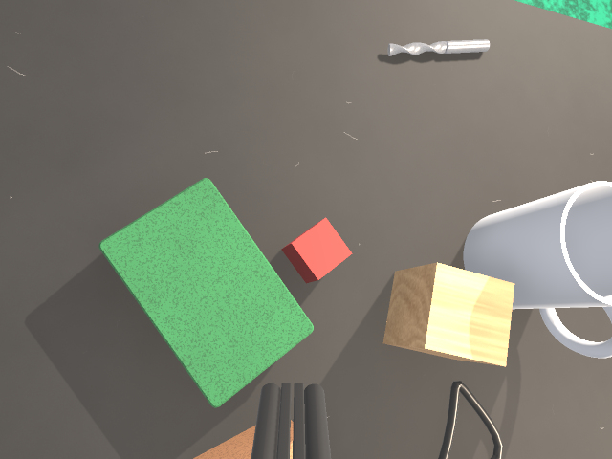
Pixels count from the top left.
Relative to my fingers, the drill bit is on my right.
For alignment with the sponge seen at x=207, y=290, the direction of travel is left.
Seen from the wrist camera, the block seen at x=450, y=314 is offset from the fingertips by 4 inches to the right.
